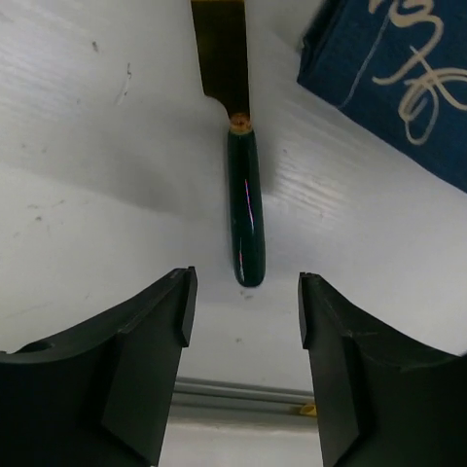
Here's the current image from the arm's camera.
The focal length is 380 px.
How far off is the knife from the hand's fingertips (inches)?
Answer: Approximately 3.5 inches.
